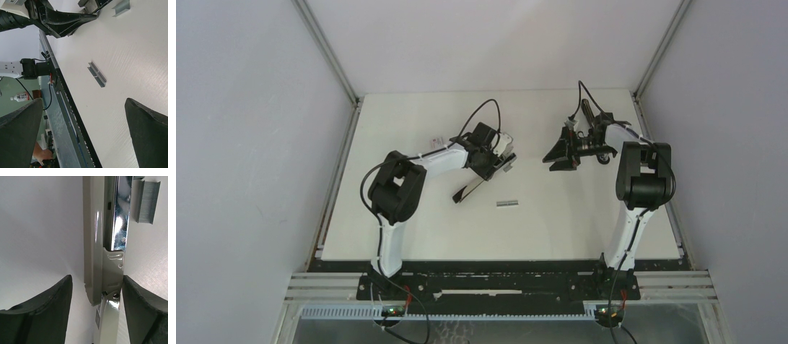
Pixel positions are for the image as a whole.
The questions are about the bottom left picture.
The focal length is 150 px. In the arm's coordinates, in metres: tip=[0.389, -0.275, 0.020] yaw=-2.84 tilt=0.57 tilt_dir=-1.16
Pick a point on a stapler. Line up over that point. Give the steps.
Stapler: pixel (94, 228)
Going straight down, the gripper lands at: (96, 278)
Gap right in the image ~ 0.001 m
Gap up in the image ~ 0.052 m
Image right, in the arm's axes = (cos(yaw), sin(yaw)) = (cos(-2.84), sin(-2.84)) = (-0.955, -0.297)
Image up, in the arm's axes = (-sin(yaw), cos(yaw)) = (0.297, -0.955)
Move = gap right * image right + gap up * image up = 0.001 * (-0.955, -0.297) + 0.052 * (0.297, -0.955) = (0.014, -0.050) m
Goal = tip + move = (0.389, -0.275) + (0.014, -0.050) = (0.403, -0.325) m
Length of the move = sqrt(0.014**2 + (-0.050)**2) = 0.052 m
Already lined up (within 0.02 m)? 0.052 >= 0.02, so no
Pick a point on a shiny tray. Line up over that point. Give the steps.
Shiny tray: pixel (120, 211)
Going straight down, the gripper lands at: (96, 278)
Gap right in the image ~ 0.019 m
Gap up in the image ~ 0.064 m
Image right, in the arm's axes = (cos(yaw), sin(yaw)) = (cos(-2.84), sin(-2.84)) = (-0.955, -0.297)
Image up, in the arm's axes = (-sin(yaw), cos(yaw)) = (0.297, -0.955)
Move = gap right * image right + gap up * image up = 0.019 * (-0.955, -0.297) + 0.064 * (0.297, -0.955) = (0.001, -0.067) m
Goal = tip + move = (0.389, -0.275) + (0.001, -0.067) = (0.390, -0.342) m
Length of the move = sqrt(0.001**2 + (-0.067)**2) = 0.067 m
Already lined up (within 0.02 m)? 0.067 >= 0.02, so no
